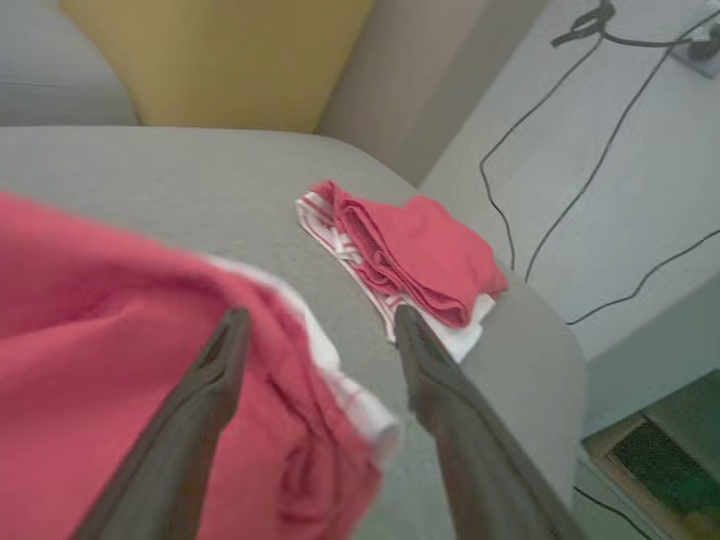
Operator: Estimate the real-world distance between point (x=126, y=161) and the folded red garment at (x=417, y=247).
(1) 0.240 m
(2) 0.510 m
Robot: (1) 0.240 m
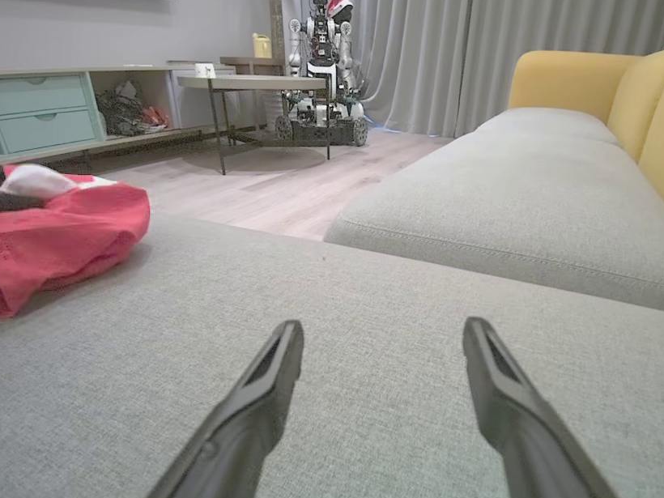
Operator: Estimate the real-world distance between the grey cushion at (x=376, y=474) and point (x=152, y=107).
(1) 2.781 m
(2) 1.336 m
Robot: (1) 2.781 m
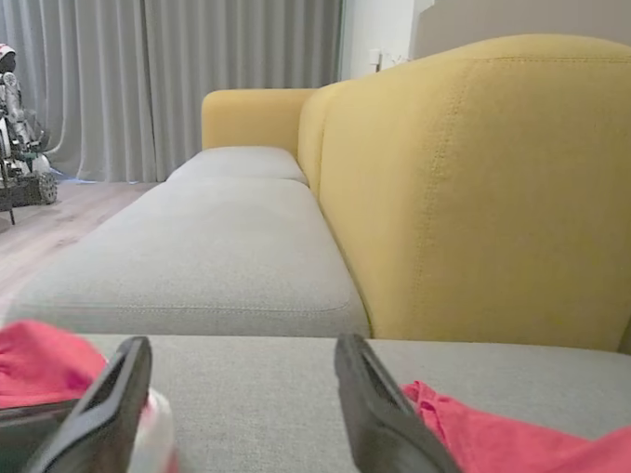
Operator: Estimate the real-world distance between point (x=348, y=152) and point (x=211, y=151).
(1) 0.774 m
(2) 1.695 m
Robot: (2) 1.695 m
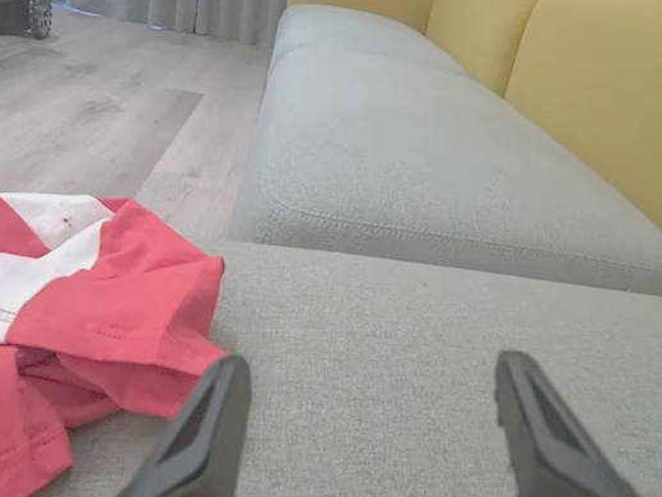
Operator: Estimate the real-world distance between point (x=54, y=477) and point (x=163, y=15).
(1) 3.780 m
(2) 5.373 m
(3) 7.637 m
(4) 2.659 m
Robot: (1) 3.780 m
